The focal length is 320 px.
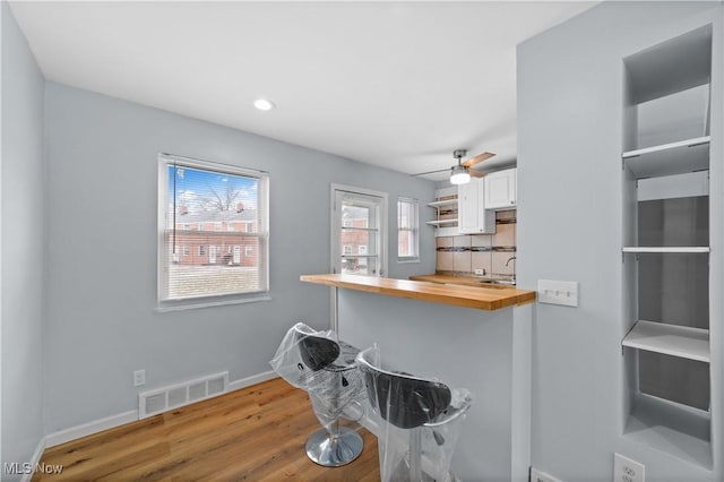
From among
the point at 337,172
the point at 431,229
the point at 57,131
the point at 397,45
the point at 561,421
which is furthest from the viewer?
the point at 431,229

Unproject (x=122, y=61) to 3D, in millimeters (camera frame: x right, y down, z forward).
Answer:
(-1515, -1135, 2020)

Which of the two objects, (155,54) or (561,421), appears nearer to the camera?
(561,421)

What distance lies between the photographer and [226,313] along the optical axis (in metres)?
3.05

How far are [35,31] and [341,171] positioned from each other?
280 cm

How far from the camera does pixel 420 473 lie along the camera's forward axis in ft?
5.12

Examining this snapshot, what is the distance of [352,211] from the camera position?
4.32 m

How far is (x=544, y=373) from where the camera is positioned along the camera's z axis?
63.2 inches

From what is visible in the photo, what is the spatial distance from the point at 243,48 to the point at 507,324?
6.92 feet

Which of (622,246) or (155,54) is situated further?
(155,54)

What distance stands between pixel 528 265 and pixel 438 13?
1.38m

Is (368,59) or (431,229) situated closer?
(368,59)

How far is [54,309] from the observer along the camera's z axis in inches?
88.4

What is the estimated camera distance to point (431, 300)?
1.49m

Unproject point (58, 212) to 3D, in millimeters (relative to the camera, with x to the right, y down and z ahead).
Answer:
(-2152, -204, 2260)

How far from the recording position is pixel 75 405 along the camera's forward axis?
7.59 ft

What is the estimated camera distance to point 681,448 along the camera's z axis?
1.31 m

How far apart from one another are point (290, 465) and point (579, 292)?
1.97 metres

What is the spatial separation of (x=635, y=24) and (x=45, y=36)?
9.88ft

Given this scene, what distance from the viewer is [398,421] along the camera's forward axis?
1.39m

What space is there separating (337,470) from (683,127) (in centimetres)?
284

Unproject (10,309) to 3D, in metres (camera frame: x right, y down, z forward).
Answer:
(-1.73, 0.34, 1.57)

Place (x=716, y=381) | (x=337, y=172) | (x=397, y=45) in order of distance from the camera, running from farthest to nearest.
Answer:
(x=337, y=172) > (x=397, y=45) > (x=716, y=381)
